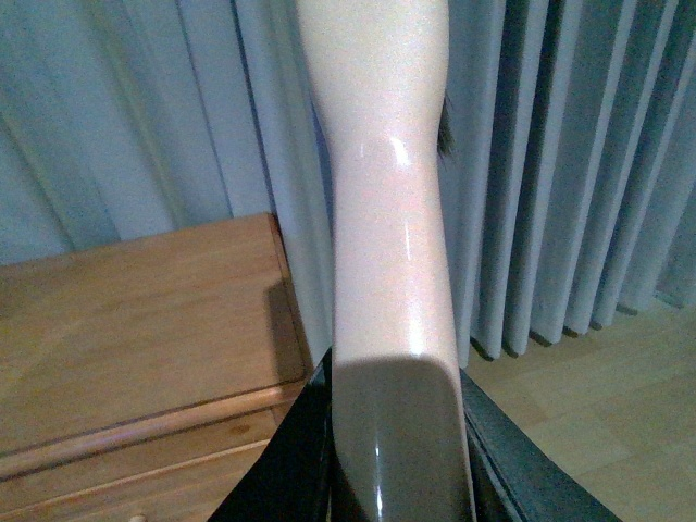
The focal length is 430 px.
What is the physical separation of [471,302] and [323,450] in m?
1.019

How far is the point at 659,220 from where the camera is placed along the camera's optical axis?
3.573 feet

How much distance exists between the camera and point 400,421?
71mm

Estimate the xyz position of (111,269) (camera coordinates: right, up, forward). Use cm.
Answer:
(-38.9, -0.5, 70.8)

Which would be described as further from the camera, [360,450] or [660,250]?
[660,250]

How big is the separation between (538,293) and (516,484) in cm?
117.2

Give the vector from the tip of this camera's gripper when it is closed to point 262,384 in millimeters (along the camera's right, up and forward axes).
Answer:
(-102, -108, 375)

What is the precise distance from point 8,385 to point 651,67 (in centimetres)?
112.6

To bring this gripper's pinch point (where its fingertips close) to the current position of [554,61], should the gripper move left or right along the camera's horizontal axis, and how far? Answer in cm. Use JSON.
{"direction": "right", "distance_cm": 34.1}

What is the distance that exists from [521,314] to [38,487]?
39.50 inches

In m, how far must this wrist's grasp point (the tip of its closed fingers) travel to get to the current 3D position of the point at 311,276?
0.799

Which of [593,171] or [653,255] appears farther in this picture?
[653,255]

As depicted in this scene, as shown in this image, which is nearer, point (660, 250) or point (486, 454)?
point (486, 454)

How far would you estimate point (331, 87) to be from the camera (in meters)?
0.099

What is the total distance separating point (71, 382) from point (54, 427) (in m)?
0.065

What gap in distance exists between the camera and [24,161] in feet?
2.176

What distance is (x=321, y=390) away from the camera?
0.083 metres

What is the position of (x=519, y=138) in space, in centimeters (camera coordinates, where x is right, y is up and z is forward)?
(31.8, 23.6, 80.0)

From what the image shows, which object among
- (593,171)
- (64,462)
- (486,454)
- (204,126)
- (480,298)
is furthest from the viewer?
(480,298)

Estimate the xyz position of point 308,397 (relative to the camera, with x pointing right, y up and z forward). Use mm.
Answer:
(-7, -25, 81)

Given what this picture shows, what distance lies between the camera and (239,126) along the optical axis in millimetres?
711

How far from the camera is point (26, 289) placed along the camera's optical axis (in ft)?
2.223

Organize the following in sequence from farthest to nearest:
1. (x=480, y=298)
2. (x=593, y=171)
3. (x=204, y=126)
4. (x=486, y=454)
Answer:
(x=480, y=298), (x=593, y=171), (x=204, y=126), (x=486, y=454)

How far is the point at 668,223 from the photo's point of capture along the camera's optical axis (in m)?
1.080

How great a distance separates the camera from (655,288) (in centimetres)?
131.7

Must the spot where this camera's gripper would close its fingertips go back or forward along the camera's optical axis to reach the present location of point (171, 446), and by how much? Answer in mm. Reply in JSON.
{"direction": "forward", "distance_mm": 381}

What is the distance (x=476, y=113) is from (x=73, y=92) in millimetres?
636
